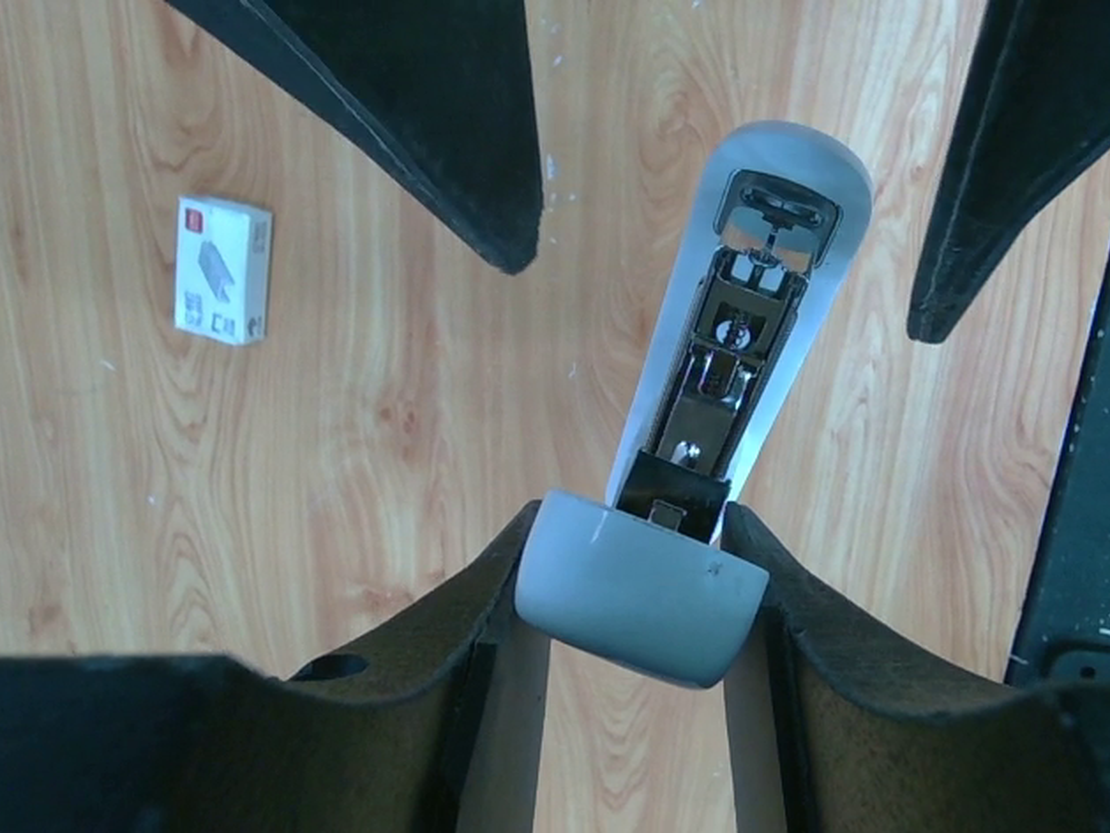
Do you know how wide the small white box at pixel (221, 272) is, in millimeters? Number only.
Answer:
34
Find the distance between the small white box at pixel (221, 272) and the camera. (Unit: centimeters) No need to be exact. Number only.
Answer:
30
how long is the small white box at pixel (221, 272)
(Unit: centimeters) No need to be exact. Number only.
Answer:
6
